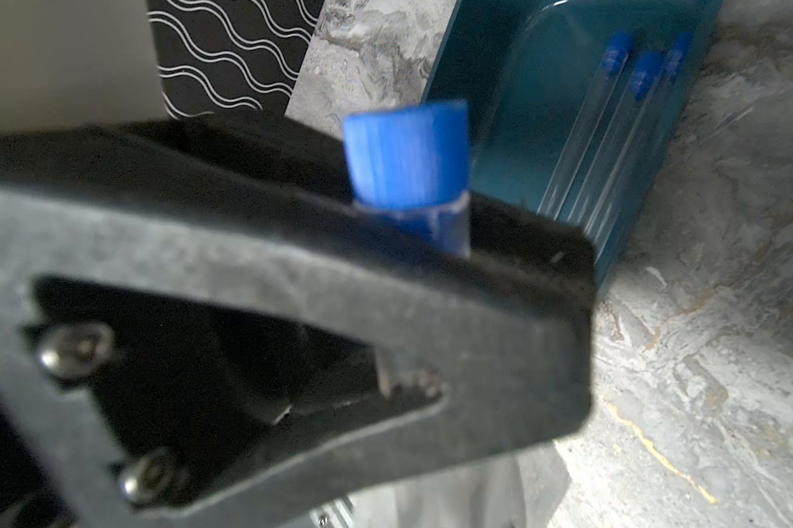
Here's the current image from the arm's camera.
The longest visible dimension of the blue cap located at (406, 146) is 18 millimetres.
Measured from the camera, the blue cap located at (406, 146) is 50 millimetres away.
